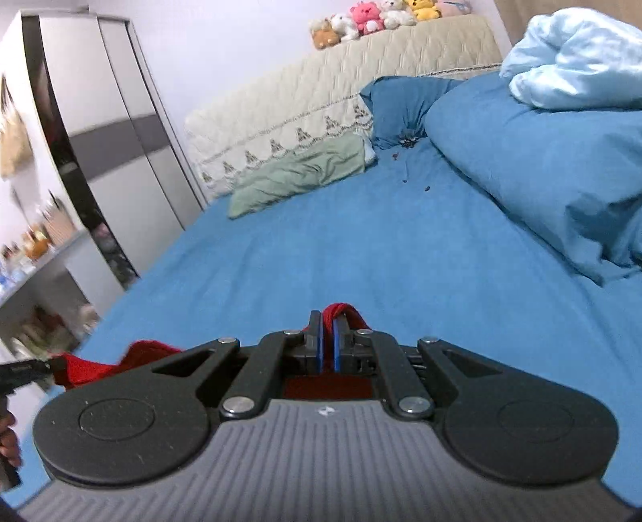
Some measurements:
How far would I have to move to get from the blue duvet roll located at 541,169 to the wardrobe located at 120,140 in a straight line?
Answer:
176.4 cm.
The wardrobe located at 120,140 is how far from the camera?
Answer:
125.7 cm.
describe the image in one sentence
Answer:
A black and grey gripper holding red fabric is in front of a bed with blue bedding, with plush toys along the headboard and a wardrobe to the left.
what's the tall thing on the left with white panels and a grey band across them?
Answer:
a wardrobe
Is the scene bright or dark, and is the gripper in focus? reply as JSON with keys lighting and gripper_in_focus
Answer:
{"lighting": "bright", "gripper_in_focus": true}
